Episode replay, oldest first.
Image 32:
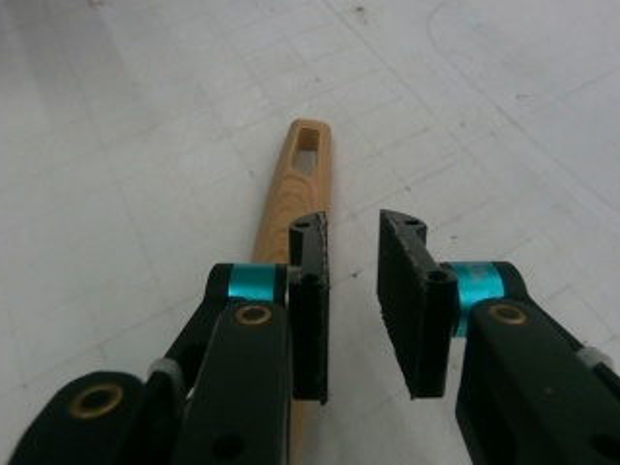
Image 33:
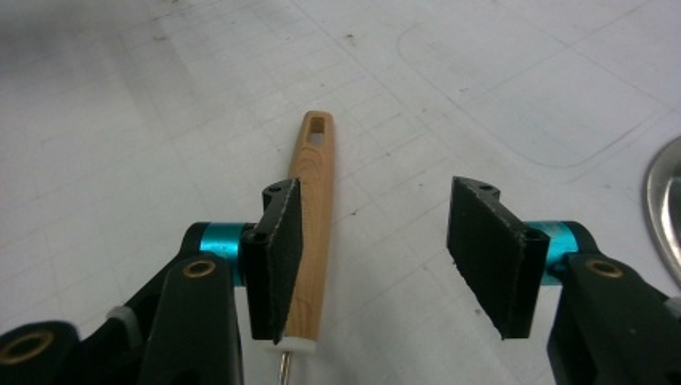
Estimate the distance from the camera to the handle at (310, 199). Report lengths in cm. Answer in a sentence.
The range from the camera to the handle at (310, 199) is 16.5cm.

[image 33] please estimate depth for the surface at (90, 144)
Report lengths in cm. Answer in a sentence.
The depth at the surface at (90, 144) is 20.0cm.

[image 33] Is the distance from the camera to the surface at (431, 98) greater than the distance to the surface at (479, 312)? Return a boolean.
true

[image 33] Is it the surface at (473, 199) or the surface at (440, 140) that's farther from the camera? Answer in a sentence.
Between the surface at (440, 140) and the surface at (473, 199), the one that lies farther from the camera is the surface at (440, 140).

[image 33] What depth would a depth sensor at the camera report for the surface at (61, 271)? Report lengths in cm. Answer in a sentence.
By my estimate, the surface at (61, 271) is 15.9cm from the camera.

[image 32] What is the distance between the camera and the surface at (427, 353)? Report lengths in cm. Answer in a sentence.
The camera sees the surface at (427, 353) at a depth of 7.6cm.

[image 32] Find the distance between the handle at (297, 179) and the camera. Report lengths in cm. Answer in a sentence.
The handle at (297, 179) appears at a camera distance of 14.5cm.

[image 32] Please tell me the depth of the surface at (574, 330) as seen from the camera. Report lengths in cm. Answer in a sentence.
The z-distance from the camera to the surface at (574, 330) is 13.0cm.

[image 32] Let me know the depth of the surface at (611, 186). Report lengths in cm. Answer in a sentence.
In camera coordinates, the surface at (611, 186) has a depth of 15.4cm.

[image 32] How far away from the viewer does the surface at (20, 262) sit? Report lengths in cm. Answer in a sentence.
By my estimate, the surface at (20, 262) is 15.0cm from the camera.

